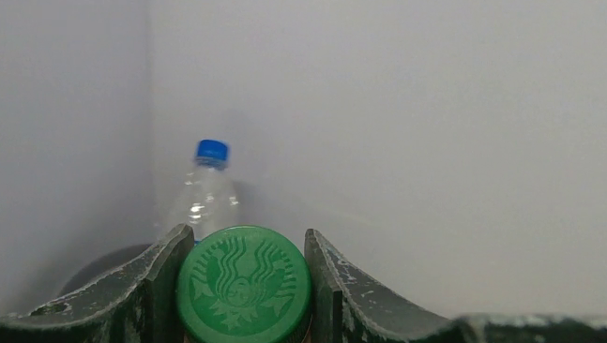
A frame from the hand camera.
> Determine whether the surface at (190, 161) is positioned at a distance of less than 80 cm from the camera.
yes
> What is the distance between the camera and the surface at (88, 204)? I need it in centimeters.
37 cm
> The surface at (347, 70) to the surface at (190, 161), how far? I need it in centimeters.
21 cm
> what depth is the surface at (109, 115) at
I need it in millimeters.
369 mm
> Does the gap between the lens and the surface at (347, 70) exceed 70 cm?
no
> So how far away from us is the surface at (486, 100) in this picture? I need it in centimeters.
36 cm
